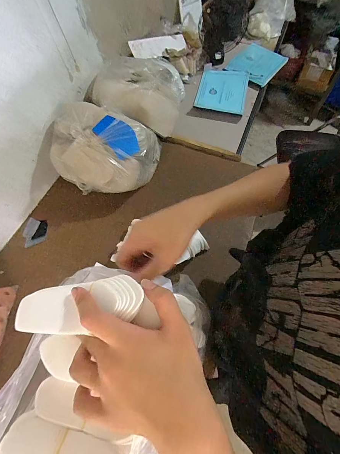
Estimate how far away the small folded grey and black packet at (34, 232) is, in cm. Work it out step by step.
Edge pixels: (30, 217), (30, 247)
Real size ≈ 9.9 cm
Size in pixels = 247 - 217 = 30 px
Focal length ≈ 240 px
Depth = focal length × real size / size in pixels = 240 × 9.9 / 30 = 79.2 cm
